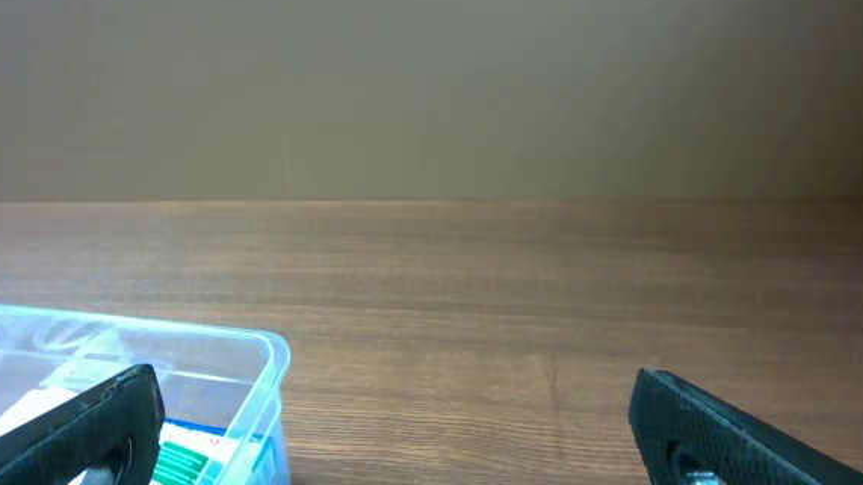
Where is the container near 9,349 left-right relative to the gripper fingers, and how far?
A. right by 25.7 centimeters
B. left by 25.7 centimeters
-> B. left by 25.7 centimeters
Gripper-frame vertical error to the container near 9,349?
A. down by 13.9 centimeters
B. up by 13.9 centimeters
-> A. down by 13.9 centimeters
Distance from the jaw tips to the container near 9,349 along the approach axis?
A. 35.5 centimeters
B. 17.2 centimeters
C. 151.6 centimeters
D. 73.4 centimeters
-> B. 17.2 centimeters
